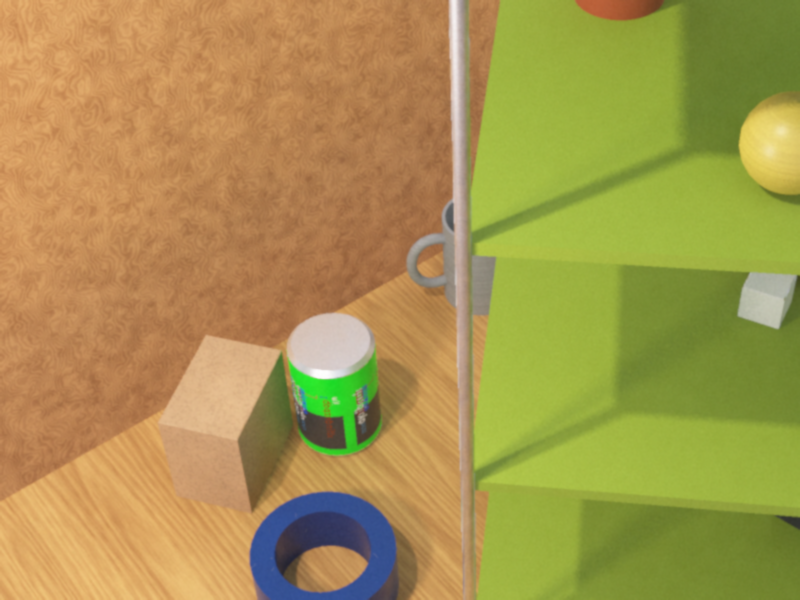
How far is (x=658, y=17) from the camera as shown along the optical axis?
3.044 feet

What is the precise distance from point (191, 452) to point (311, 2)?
0.457 meters

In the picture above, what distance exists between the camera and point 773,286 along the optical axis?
100.9 centimetres

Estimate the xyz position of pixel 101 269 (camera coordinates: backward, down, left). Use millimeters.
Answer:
(-1380, -30, 289)

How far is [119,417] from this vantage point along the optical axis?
4.976 ft

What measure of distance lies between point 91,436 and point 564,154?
0.825m

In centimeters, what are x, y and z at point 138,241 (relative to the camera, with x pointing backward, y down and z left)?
(-139.0, -5.7, 25.5)

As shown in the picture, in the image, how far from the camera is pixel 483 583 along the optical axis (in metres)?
1.135

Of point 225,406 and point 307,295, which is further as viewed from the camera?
point 307,295

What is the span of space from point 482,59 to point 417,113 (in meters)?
0.095

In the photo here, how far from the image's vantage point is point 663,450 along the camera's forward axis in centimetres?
94.9

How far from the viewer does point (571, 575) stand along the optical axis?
113.6cm

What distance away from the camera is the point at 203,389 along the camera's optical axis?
1.173 m

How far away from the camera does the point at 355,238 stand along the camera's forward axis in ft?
5.230

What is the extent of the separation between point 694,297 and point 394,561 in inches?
12.08

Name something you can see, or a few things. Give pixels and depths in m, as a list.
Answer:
- block [766,298]: 1.007 m
- box [227,423]: 1.146 m

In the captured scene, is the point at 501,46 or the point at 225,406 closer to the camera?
the point at 501,46

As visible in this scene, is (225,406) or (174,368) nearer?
(225,406)
